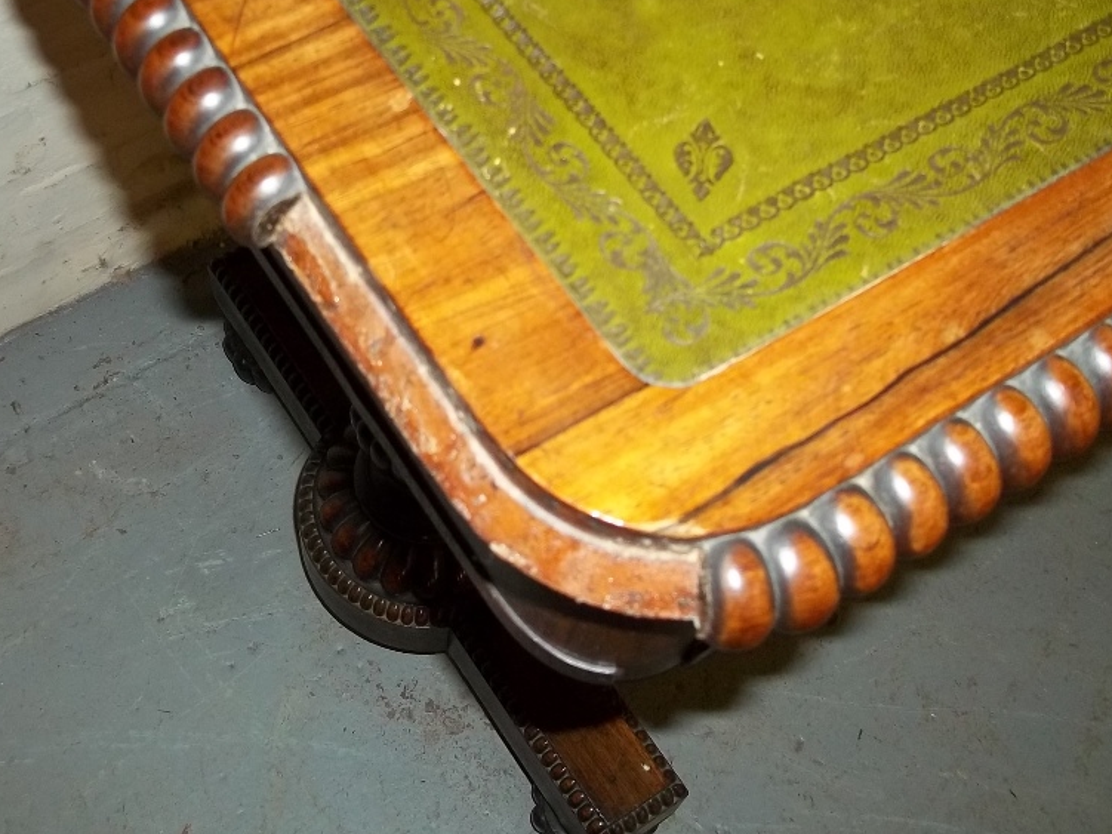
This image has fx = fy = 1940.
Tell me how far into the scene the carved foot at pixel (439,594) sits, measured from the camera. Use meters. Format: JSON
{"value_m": 1.43}
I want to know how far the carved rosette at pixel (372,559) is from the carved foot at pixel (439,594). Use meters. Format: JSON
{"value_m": 0.06}
